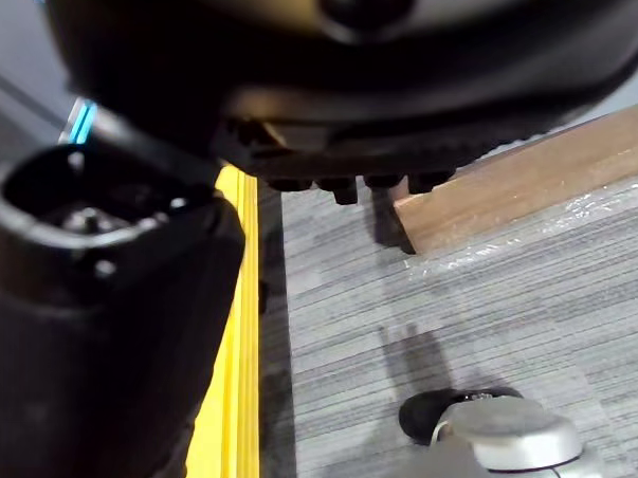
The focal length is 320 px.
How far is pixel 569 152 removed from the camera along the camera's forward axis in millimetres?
458

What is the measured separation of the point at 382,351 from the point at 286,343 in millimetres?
224

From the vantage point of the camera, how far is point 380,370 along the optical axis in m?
0.605

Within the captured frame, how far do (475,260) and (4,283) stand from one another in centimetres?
66.9

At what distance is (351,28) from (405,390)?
632mm

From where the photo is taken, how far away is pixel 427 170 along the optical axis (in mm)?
78

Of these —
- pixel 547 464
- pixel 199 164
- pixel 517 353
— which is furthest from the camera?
pixel 517 353

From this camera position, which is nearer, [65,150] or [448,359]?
[65,150]

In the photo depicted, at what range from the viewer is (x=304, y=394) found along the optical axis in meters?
0.653

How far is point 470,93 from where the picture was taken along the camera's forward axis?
0.166 feet

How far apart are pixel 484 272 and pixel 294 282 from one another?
419 mm

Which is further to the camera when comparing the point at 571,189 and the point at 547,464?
the point at 571,189

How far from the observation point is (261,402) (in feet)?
2.255

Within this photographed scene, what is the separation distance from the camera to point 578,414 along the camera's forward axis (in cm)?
45.8

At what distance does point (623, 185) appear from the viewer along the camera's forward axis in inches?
21.63

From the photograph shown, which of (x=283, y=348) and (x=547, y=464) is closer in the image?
(x=547, y=464)

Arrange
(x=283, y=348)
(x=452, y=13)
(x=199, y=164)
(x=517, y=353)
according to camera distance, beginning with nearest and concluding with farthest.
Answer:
(x=452, y=13) < (x=199, y=164) < (x=517, y=353) < (x=283, y=348)

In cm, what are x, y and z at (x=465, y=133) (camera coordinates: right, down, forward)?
(2.8, -2.0, 6.1)

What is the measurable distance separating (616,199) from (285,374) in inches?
28.33

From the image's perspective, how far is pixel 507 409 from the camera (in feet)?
0.891

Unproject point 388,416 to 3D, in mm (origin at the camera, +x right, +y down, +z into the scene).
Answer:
(128, 321, 568)

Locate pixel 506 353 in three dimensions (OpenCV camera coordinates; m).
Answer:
(0.319, 0.195, 0.528)

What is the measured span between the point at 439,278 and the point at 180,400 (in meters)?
0.629
